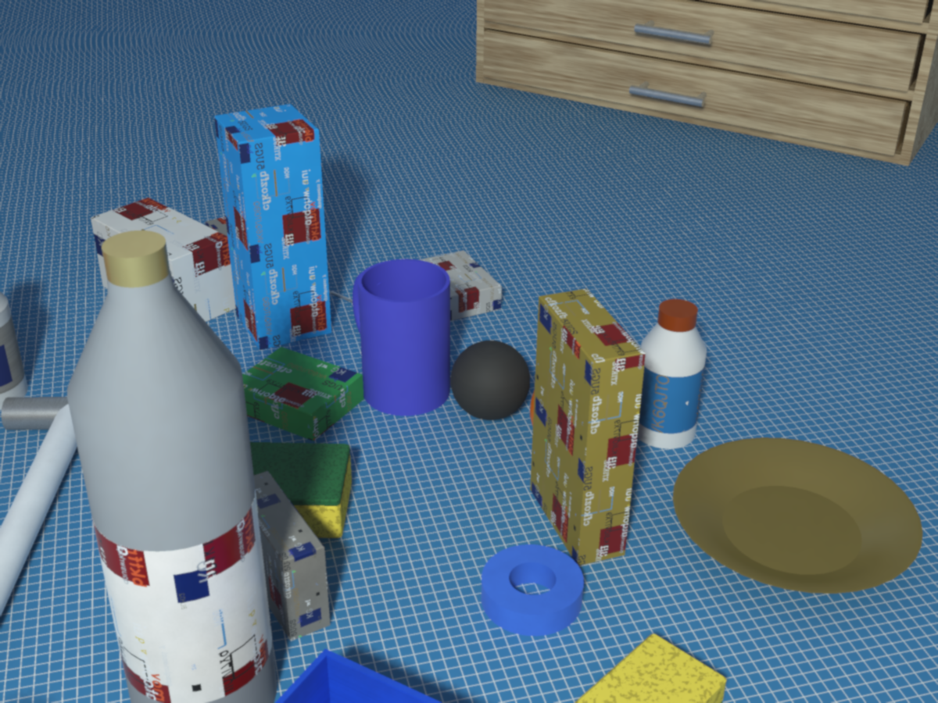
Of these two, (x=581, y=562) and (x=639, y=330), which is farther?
(x=639, y=330)

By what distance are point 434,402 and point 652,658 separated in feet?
1.113

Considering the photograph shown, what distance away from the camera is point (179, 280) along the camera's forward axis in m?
1.070

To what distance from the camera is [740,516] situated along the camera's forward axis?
86.6 cm

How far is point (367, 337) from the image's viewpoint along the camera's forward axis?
0.958 meters

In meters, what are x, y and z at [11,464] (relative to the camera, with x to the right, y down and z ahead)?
(-0.362, 0.089, 0.920)

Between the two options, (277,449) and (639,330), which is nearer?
(277,449)

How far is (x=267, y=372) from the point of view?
98.7 centimetres

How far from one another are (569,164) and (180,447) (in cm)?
96.0

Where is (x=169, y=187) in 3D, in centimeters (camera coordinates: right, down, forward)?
(-35.7, -19.6, 138.4)

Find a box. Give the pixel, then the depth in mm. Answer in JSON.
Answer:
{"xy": [585, 423], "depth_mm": 764}

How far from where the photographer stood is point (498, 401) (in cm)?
94.1

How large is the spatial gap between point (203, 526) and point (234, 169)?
1.529 ft

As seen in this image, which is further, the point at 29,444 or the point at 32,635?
the point at 29,444

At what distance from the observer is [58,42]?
186.7 cm

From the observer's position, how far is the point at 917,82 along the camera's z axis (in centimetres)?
140.6

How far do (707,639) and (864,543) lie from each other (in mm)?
158

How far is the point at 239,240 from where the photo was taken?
1039 millimetres
